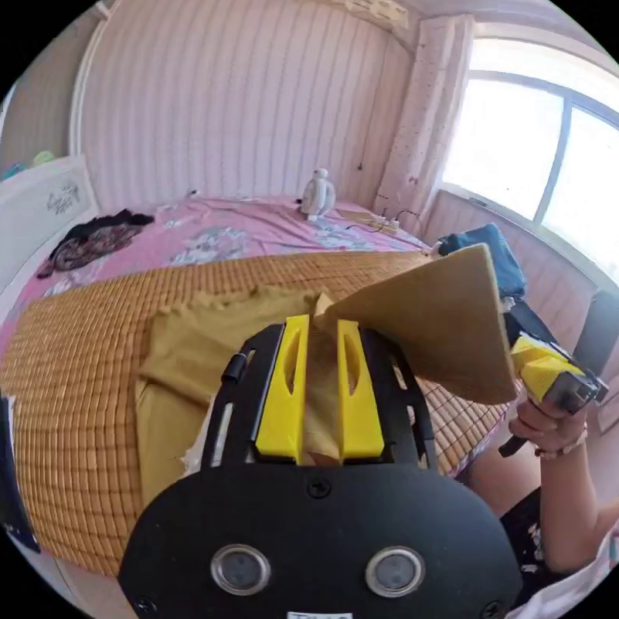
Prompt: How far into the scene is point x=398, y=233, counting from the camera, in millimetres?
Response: approx. 1316 mm

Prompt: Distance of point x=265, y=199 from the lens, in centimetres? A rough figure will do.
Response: approx. 155 cm

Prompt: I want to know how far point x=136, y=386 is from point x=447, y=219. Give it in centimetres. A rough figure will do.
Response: approx. 211 cm

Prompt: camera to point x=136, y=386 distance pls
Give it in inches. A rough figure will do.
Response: approx. 13 in

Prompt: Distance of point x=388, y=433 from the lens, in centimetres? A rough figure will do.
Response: approx. 6 cm

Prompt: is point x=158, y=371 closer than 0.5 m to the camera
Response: yes

